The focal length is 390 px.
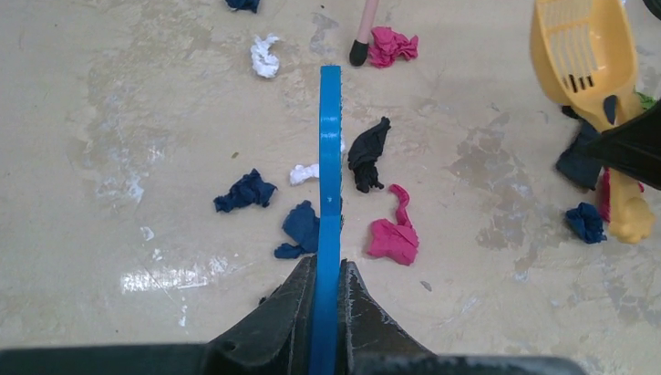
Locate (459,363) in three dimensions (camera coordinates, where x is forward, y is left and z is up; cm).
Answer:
(3.2, -1.1, -1.5)

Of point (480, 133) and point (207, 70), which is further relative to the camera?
point (480, 133)

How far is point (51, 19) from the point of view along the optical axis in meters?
0.42

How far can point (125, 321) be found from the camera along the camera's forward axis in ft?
1.14

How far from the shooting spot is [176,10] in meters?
0.44

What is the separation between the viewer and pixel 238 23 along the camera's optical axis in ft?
1.48

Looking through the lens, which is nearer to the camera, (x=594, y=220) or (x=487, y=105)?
(x=594, y=220)

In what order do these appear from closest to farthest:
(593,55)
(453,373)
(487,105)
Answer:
1. (453,373)
2. (593,55)
3. (487,105)

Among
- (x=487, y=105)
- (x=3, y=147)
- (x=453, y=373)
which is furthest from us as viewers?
(x=487, y=105)

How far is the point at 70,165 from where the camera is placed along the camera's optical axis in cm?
37.9

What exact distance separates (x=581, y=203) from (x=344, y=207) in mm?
278

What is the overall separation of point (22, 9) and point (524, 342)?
0.62 metres

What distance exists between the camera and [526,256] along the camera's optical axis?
0.42m

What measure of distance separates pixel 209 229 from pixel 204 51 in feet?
0.64

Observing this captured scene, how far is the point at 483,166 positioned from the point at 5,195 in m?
0.48

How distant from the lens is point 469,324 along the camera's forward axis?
39.1 centimetres

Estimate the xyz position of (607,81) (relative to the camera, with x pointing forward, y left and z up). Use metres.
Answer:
(0.308, -0.226, 0.086)

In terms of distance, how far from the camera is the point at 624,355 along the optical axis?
0.41 m

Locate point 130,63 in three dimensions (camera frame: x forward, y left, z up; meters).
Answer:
(0.418, 0.206, 0.128)

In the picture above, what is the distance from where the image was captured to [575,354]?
0.40 m

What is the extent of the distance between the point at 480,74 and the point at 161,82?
1.218 feet

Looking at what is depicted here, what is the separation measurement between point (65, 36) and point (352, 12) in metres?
0.31

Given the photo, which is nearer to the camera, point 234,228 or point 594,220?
point 234,228
